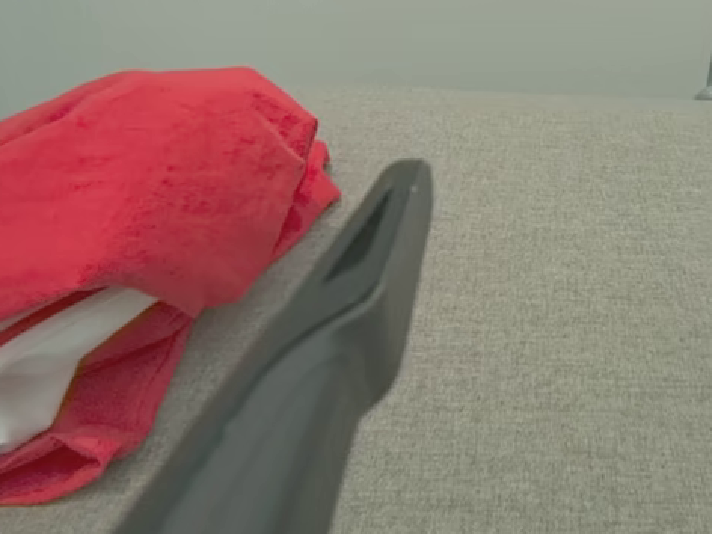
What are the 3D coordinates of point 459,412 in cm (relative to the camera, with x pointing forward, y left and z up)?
(24.7, -3.4, -4.7)

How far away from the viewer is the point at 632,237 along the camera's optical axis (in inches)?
11.78

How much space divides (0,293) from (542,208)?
0.663 ft

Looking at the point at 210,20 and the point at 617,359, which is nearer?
the point at 617,359

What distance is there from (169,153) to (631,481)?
0.17m

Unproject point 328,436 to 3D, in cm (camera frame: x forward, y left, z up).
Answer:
(8.0, 0.2, -1.7)

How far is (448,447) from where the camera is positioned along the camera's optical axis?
239mm

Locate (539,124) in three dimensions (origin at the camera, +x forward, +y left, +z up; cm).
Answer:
(39.1, -9.8, 7.7)

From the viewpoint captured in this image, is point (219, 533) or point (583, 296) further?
point (583, 296)

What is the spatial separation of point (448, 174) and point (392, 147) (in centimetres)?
4.2

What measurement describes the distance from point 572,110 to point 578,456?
233 millimetres

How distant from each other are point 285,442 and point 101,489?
19.4cm

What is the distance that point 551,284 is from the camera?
28.4cm

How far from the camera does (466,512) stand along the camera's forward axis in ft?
0.73

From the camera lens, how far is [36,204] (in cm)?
22.6

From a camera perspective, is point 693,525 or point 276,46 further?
point 276,46

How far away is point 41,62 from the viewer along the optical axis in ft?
2.72

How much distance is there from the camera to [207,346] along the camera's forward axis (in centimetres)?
28.9

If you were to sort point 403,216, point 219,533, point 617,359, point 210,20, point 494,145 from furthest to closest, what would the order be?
point 210,20 > point 494,145 > point 617,359 > point 403,216 > point 219,533

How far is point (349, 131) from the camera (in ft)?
1.32

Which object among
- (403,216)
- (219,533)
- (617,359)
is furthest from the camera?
(617,359)

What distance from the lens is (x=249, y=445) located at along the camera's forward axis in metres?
0.07

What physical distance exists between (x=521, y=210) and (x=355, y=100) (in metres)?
0.15
